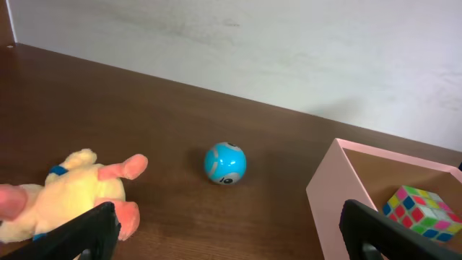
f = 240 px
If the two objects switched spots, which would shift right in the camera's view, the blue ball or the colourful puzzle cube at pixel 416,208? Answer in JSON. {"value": "the blue ball"}
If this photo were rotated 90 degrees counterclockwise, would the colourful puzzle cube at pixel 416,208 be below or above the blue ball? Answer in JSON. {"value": "above"}
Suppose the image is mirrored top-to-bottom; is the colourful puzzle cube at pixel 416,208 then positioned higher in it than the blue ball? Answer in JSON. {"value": "yes"}
